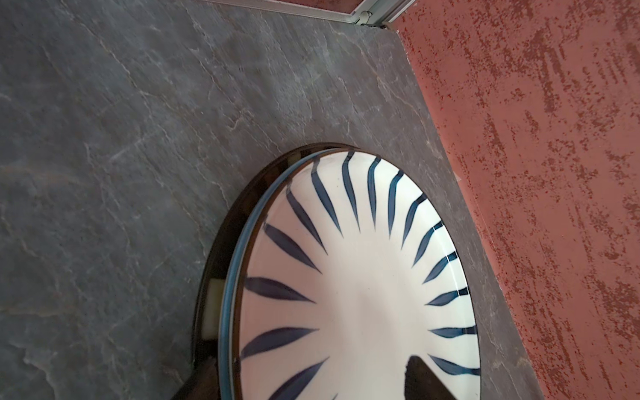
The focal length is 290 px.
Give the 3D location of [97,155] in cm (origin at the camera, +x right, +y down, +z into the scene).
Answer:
(-10.2, -1.9, 12.9)

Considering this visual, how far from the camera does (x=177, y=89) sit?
163mm

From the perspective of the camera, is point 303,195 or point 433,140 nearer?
point 303,195

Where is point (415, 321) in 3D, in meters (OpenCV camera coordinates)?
(0.067, 0.081, 0.204)

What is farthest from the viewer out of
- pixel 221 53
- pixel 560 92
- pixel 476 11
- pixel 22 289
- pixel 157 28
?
pixel 476 11

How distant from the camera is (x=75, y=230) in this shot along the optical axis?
11.6 cm

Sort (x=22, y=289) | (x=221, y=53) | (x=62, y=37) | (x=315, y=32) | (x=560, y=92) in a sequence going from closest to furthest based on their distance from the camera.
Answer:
(x=22, y=289) → (x=62, y=37) → (x=221, y=53) → (x=315, y=32) → (x=560, y=92)

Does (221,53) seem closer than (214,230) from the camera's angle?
No

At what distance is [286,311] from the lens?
0.138 metres

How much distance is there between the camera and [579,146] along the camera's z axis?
0.320 metres

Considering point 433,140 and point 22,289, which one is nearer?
point 22,289

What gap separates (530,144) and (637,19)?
12.3 cm

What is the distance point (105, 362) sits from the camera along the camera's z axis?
110mm

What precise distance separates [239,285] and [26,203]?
3.45 inches

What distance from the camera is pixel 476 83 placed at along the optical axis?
0.368 meters

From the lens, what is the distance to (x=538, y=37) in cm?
32.0

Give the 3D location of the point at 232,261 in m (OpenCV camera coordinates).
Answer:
(-0.038, 0.025, 0.123)

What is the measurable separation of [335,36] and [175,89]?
17.8 centimetres

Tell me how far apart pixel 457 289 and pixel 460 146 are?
0.227m

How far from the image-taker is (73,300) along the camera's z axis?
0.359 ft

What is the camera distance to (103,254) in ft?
0.393

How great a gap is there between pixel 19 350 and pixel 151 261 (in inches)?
1.95

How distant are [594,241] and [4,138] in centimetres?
49.1
